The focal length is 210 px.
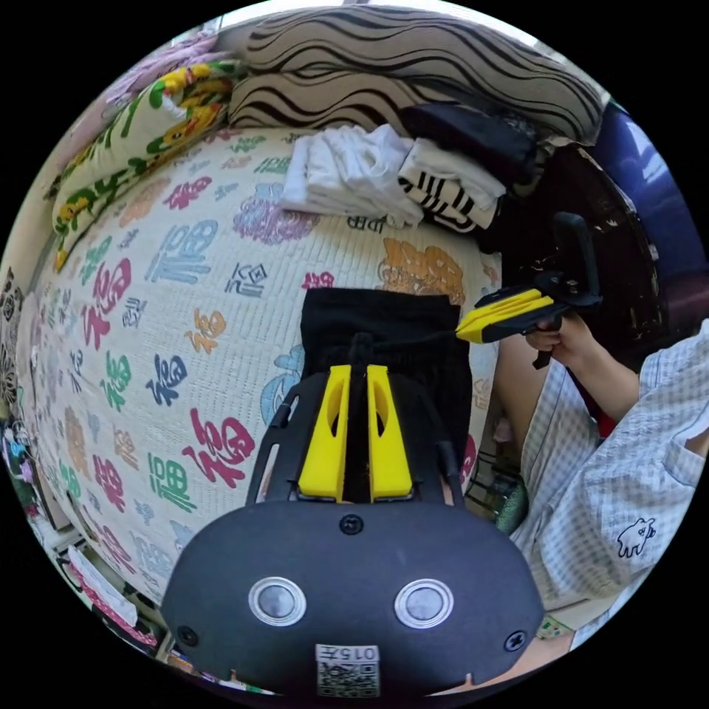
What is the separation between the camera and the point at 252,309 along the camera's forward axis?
317 mm

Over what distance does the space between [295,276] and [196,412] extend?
29.0 cm

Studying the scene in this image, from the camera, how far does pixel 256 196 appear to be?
345 mm

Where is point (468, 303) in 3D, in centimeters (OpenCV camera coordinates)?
(23.1, -12.2, 38.9)

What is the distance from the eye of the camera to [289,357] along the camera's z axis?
1.049 ft

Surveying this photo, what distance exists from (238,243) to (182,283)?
0.137 m

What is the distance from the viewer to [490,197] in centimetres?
27.0

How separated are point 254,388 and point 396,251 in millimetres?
364

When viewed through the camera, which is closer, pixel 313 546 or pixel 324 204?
pixel 313 546

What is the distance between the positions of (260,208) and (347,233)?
202 millimetres

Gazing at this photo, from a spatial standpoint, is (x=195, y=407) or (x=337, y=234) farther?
(x=337, y=234)

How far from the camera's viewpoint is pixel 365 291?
1.125 feet

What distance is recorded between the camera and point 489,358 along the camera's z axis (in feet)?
1.251

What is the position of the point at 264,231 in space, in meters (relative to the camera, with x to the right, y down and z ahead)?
(-0.185, -0.257, 0.336)

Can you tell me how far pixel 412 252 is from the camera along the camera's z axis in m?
0.385

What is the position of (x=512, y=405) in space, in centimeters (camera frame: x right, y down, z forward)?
(35.6, 10.0, 39.3)

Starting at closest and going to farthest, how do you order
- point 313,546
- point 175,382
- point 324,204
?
point 313,546, point 175,382, point 324,204

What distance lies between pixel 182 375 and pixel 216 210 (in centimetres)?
37.1

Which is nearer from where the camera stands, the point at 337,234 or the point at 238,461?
the point at 238,461

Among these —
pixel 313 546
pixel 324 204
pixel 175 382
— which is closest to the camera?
pixel 313 546

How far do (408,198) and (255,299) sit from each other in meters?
0.346

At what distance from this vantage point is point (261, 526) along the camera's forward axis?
0.044 meters

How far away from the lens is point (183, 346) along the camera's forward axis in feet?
0.942
